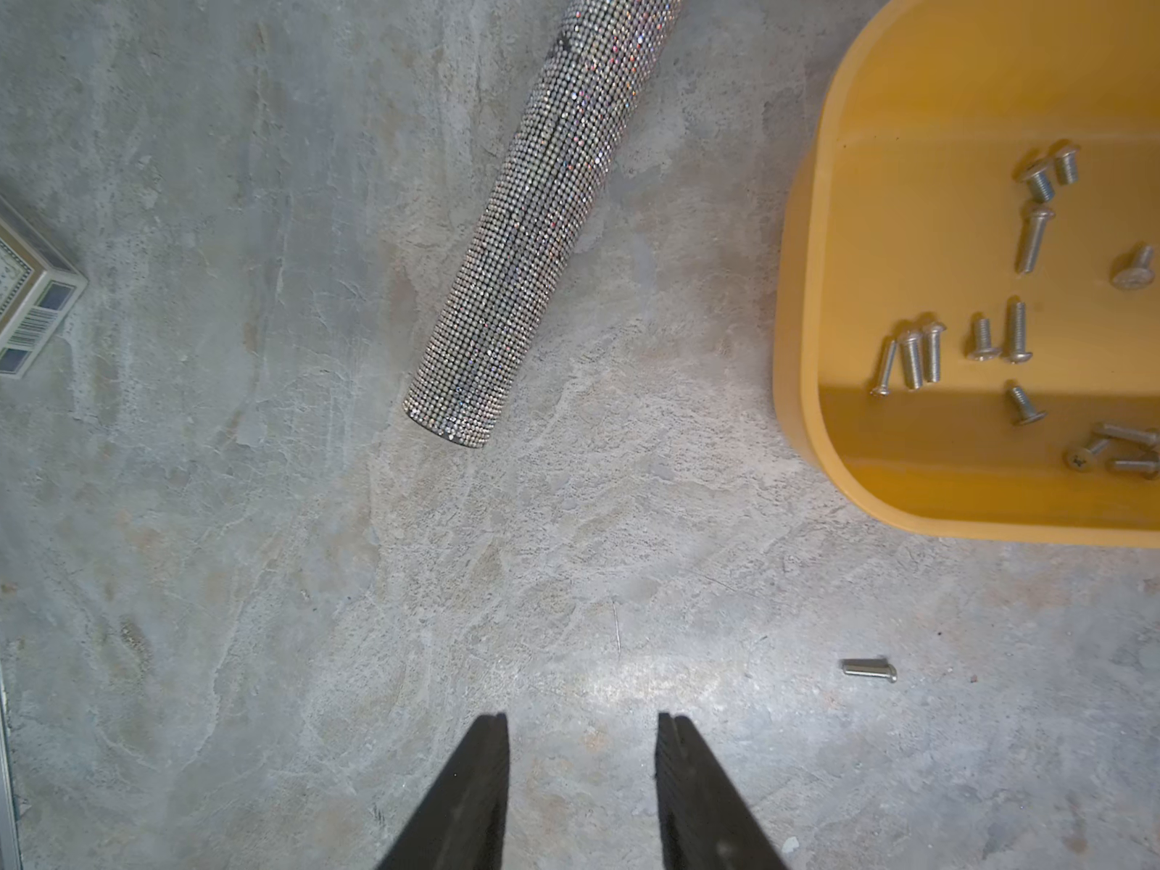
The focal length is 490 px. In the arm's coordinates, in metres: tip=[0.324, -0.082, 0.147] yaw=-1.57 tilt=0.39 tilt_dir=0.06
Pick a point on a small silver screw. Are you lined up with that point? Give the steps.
Small silver screw: pixel (1133, 276)
Going straight down, the gripper lands at: (595, 542)
Error right in the image ~ 0.224 m
Error up in the image ~ 0.110 m
Image right, in the arm's axes = (cos(yaw), sin(yaw)) = (cos(-1.57), sin(-1.57)) = (0.001, -1.000)
Image up, in the arm's axes = (-sin(yaw), cos(yaw)) = (1.000, 0.001)
Move = error right * image right + error up * image up = 0.224 * (0.001, -1.000) + 0.110 * (1.000, 0.001) = (0.110, -0.224) m
New position = tip + move = (0.324, -0.082) + (0.110, -0.224) = (0.434, -0.306) m
Length of the move = sqrt(0.110**2 + (-0.224)**2) = 0.250 m
Lined up (within 0.02 m)? 0.250 >= 0.02, so no
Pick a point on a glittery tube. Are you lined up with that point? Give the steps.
Glittery tube: pixel (611, 38)
Going straight down, the gripper lands at: (595, 542)
Error right in the image ~ 0.006 m
Error up in the image ~ 0.182 m
Image right, in the arm's axes = (cos(yaw), sin(yaw)) = (cos(-1.57), sin(-1.57)) = (0.001, -1.000)
Image up, in the arm's axes = (-sin(yaw), cos(yaw)) = (1.000, 0.001)
Move = error right * image right + error up * image up = 0.006 * (0.001, -1.000) + 0.182 * (1.000, 0.001) = (0.182, -0.006) m
New position = tip + move = (0.324, -0.082) + (0.182, -0.006) = (0.506, -0.088) m
Length of the move = sqrt(0.182**2 + (-0.006)**2) = 0.182 m
Lined up (within 0.02 m)? 0.182 >= 0.02, so no
